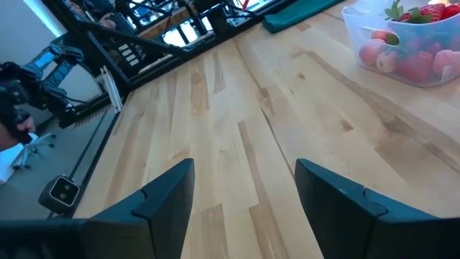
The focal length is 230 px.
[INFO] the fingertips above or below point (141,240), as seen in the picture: above
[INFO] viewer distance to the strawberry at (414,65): 26.2 centimeters
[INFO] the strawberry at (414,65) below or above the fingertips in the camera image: above
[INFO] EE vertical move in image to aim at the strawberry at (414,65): up
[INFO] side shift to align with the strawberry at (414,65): 19.8 centimeters right
